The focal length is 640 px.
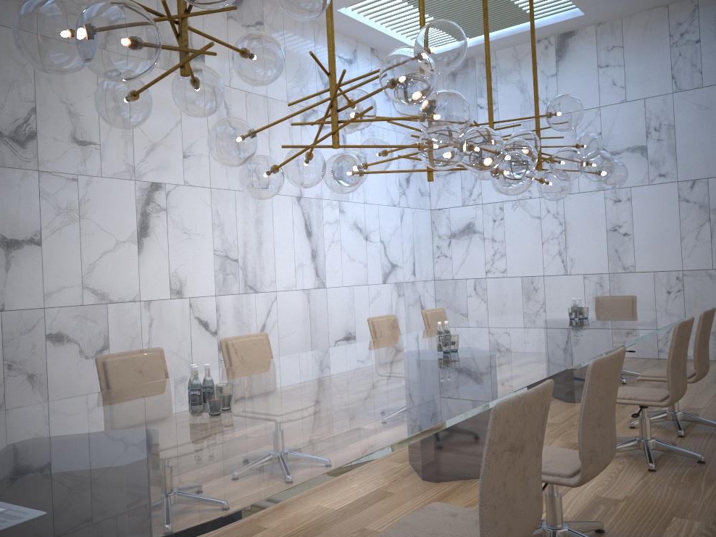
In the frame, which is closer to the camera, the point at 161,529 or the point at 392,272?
the point at 161,529

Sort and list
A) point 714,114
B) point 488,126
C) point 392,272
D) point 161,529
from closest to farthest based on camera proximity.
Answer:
point 161,529 < point 488,126 < point 714,114 < point 392,272

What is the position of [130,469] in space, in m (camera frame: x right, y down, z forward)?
(-0.72, 0.64, 2.03)

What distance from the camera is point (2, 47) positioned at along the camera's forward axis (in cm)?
563

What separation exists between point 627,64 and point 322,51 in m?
4.45

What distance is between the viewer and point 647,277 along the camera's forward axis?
930 cm

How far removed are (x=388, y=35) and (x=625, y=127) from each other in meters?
3.77

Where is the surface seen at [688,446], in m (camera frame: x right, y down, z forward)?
(2.50, 1.34, 4.87)

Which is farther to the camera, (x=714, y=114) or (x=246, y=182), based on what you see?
(x=714, y=114)

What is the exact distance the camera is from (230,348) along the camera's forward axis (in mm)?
4731

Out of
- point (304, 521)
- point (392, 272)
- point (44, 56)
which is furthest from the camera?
point (392, 272)

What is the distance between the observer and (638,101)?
9321 mm

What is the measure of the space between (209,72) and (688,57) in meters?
7.93

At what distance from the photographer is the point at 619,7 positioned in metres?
9.06

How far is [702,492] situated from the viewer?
3889 millimetres

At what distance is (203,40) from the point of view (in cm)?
744

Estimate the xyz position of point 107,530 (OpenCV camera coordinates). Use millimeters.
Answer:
(-598, 625, 1535)

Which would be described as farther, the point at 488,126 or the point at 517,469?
the point at 488,126

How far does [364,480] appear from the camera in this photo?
4414mm

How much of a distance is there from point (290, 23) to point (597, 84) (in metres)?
4.65

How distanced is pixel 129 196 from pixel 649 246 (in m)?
7.09

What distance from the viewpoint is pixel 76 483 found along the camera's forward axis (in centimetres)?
191

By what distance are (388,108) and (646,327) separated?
20.3ft
